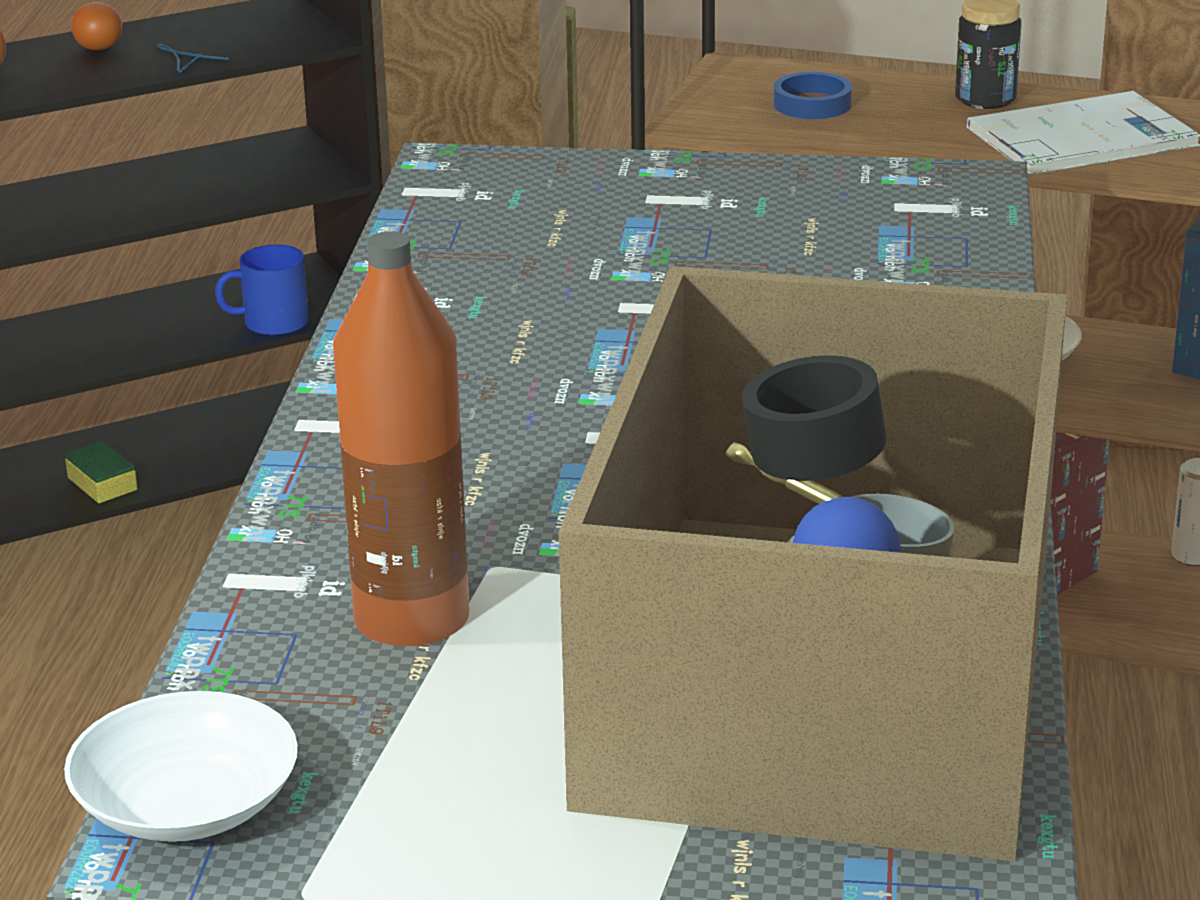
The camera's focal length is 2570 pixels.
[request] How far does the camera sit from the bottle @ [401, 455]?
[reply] roughly 184 cm
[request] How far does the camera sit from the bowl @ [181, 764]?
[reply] roughly 178 cm
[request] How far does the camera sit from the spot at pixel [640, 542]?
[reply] roughly 162 cm
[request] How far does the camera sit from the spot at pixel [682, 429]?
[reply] roughly 202 cm
